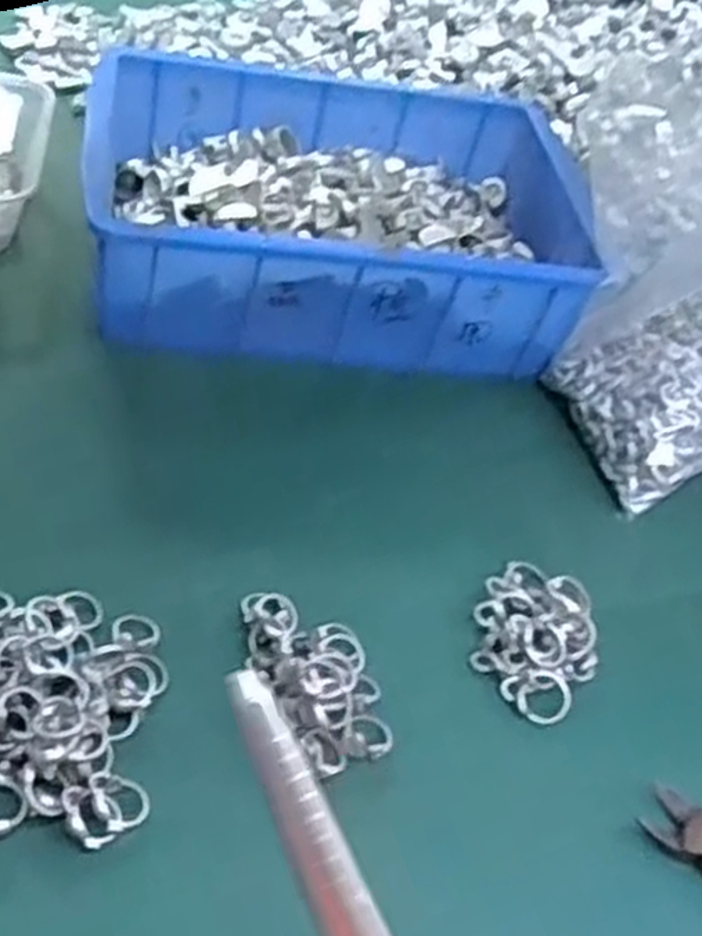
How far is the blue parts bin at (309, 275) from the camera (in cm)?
64.9
